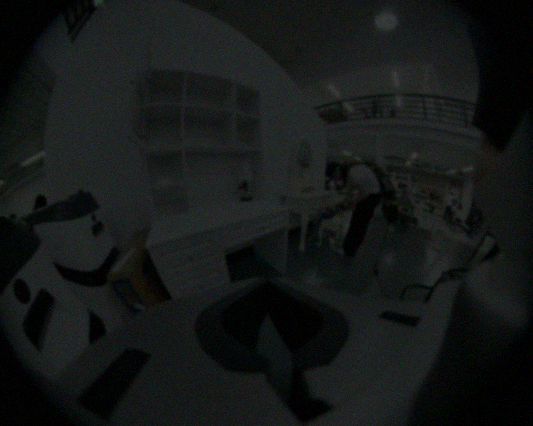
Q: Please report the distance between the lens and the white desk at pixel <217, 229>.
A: ~2.4 feet.
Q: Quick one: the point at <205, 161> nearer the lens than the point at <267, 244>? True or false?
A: True.
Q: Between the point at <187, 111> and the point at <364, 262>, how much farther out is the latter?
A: ~2.2 feet.
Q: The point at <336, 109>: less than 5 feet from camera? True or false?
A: False.
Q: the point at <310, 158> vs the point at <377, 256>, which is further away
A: The point at <310, 158>.
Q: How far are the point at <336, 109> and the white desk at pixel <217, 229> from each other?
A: ~18.3 feet.
